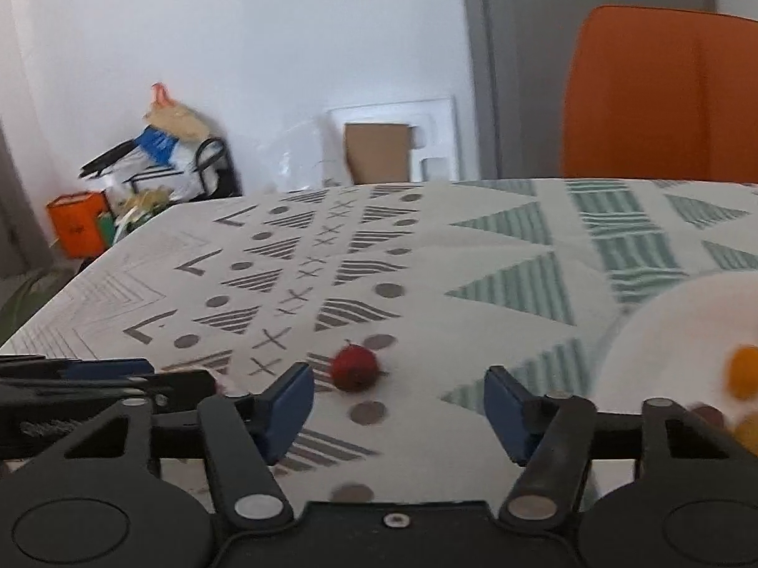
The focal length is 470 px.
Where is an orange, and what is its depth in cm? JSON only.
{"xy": [750, 372], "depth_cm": 16.1}
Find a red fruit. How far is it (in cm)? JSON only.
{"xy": [354, 366], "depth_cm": 22.0}
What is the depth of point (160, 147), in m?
1.587
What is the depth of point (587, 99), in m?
0.526
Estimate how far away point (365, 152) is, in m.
1.626
